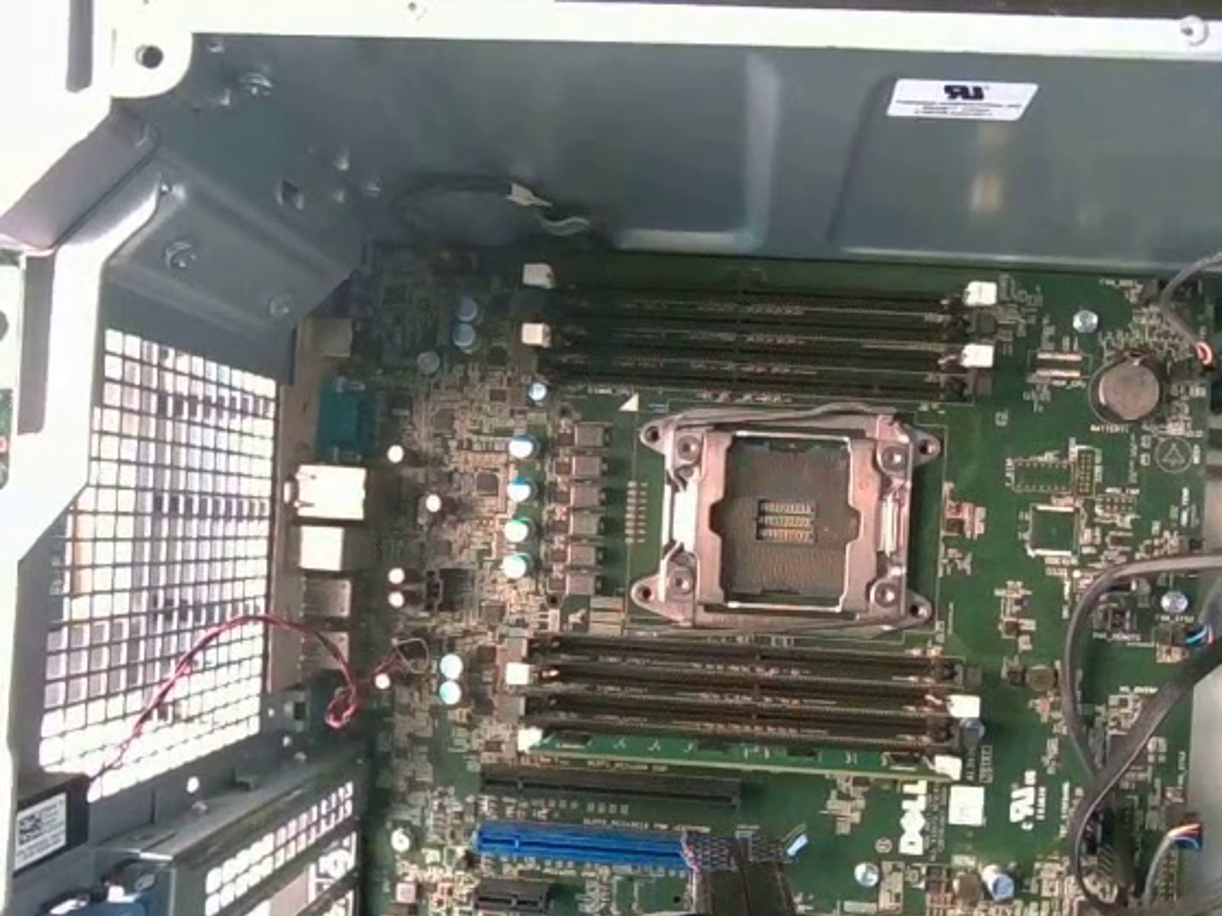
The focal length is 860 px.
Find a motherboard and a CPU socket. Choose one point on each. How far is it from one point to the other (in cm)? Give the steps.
Motherboard: at (739, 534), depth ≈ 30.0 cm
CPU socket: at (790, 503), depth ≈ 29.9 cm
Offset in the image plane ≈ 2.0 cm
Depth offset = 30.0 - 29.9 = 0.1 cm
Total distance = sqrt(offset in the image plane^2 + depth offset^2) = sqrt(2.0^2 + 0.1^2) = 2.0 cm
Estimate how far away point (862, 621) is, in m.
0.296
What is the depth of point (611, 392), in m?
0.305
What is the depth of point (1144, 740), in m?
0.267
